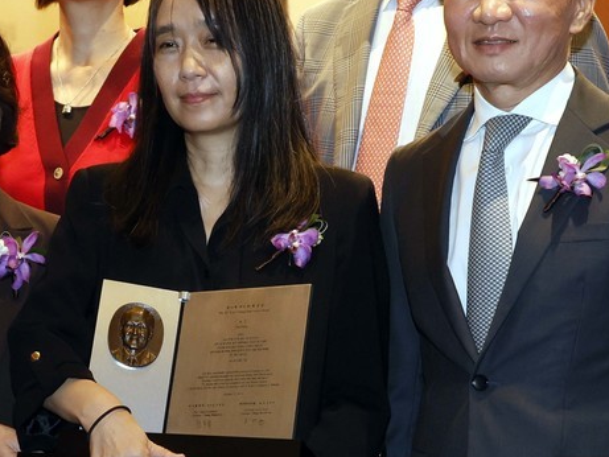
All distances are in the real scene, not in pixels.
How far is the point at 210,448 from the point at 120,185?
1.69ft

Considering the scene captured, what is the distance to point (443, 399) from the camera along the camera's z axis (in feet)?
8.25

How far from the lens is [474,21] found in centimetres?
259

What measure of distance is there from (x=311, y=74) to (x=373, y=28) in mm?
157

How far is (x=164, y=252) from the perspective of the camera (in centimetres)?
255

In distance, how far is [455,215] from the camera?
261 centimetres

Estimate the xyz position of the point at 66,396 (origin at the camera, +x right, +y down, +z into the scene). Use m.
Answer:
(-0.36, 0.25, 2.45)

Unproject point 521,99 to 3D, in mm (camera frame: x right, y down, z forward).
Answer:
(334, -200, 2613)

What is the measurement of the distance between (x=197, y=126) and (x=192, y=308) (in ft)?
1.05

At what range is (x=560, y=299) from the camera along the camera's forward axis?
2.44 m

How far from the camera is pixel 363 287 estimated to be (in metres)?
2.54

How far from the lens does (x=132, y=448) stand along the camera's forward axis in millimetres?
2332

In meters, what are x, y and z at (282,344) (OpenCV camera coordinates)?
(-0.03, 0.16, 2.35)

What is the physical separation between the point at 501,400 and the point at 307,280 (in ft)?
1.10

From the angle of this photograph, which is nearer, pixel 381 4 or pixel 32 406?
pixel 32 406

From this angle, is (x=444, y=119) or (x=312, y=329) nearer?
(x=312, y=329)

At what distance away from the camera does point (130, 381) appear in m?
2.46

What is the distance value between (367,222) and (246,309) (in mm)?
302

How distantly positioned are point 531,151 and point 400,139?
644 mm

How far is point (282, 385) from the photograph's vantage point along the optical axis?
2336mm
